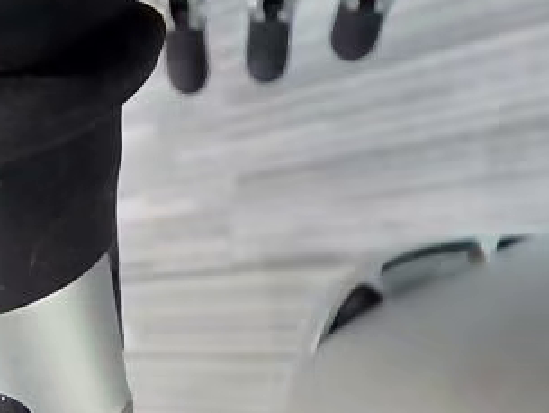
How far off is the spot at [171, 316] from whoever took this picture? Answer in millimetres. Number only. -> 704
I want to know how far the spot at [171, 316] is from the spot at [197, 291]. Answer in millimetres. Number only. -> 50
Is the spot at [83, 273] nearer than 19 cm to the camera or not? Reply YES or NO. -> YES
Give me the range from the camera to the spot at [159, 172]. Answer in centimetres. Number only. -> 72.3
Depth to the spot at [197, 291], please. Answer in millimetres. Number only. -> 689
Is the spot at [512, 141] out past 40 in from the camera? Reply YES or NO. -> NO
